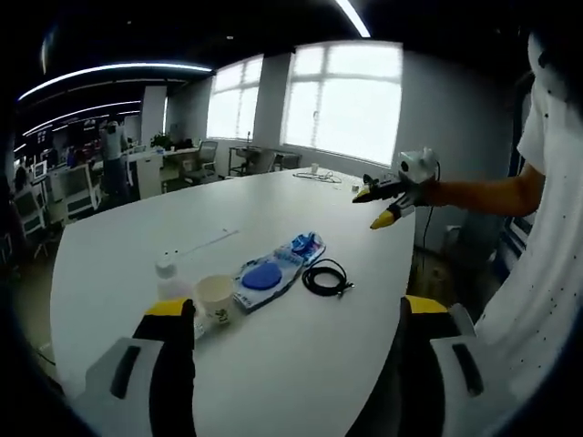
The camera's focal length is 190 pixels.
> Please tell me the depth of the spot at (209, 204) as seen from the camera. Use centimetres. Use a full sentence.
Looking through the camera, the spot at (209, 204) is about 83.2 cm away.
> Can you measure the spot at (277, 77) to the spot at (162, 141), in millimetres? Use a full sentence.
The spot at (162, 141) lies at a distance from the spot at (277, 77) of about 2372 mm.
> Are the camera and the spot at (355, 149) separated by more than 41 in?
yes
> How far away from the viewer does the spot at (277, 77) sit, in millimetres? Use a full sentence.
From the lens, the spot at (277, 77) is about 2609 mm away.
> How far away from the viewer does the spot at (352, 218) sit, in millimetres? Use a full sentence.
The spot at (352, 218) appears at a camera distance of 879 mm.
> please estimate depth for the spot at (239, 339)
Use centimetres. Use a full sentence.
The camera sees the spot at (239, 339) at a depth of 29.2 cm.
